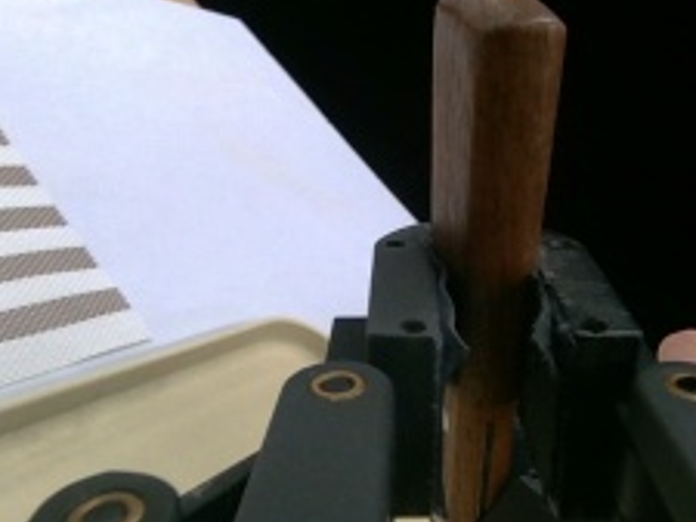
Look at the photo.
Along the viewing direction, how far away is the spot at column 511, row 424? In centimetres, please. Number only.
9.6
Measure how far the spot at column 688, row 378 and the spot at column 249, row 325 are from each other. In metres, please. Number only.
0.228
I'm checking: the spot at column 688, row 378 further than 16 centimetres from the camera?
No
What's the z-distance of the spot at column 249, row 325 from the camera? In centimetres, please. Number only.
28.5
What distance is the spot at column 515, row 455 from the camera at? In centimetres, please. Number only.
9.7
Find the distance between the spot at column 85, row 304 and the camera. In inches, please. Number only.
10.2
